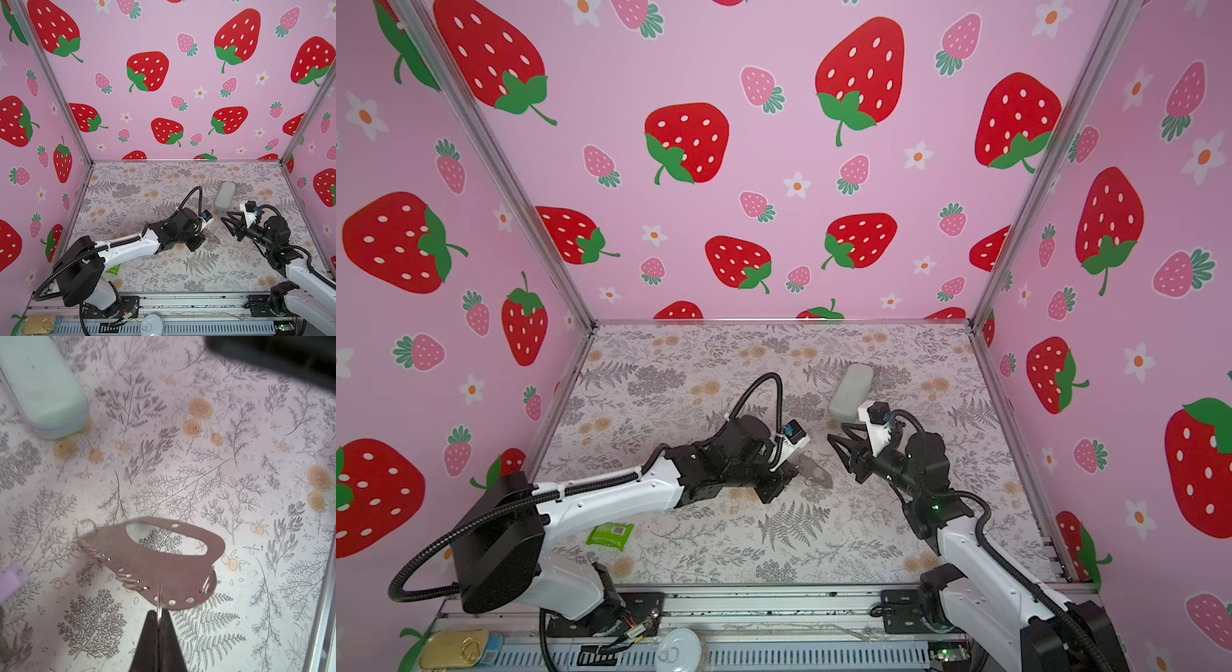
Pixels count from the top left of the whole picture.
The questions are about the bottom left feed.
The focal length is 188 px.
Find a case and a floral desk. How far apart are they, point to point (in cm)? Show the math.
Case: pixel (38, 379), depth ≈ 20.7 cm
Floral desk: pixel (188, 452), depth ≈ 26.3 cm
Offset across the image ≈ 18.5 cm
Depth offset = 26.3 − 20.7 = 5.6 cm
Straight-line distance = √(offset across the image² + depth offset²) = √(18.5² + 5.6²) = 19.3 cm
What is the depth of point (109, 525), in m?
0.217
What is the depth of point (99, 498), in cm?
22.5
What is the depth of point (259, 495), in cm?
25.8
